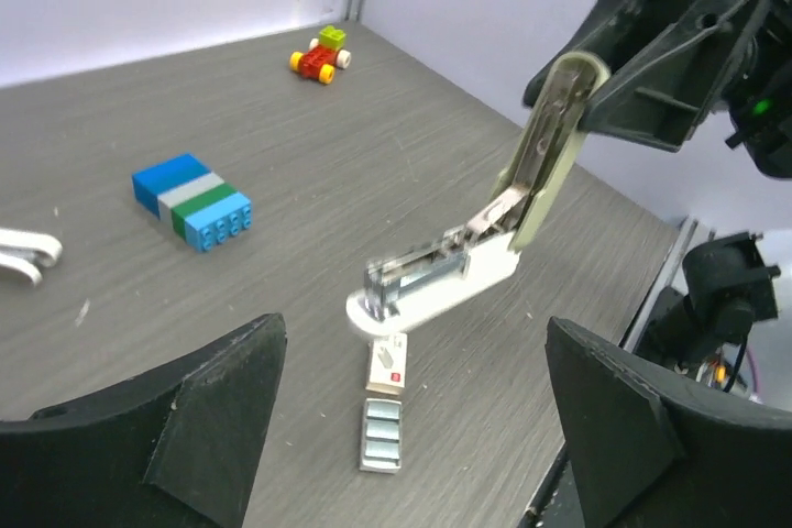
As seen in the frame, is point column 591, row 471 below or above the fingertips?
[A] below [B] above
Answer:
[A]
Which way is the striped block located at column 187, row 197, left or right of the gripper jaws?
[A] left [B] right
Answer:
[A]
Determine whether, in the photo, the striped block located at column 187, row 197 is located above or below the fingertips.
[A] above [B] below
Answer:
[A]
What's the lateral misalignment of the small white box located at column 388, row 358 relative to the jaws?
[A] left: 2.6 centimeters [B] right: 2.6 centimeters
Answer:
[A]
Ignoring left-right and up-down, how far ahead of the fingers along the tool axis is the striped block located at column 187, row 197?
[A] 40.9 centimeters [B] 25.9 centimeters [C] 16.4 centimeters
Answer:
[B]
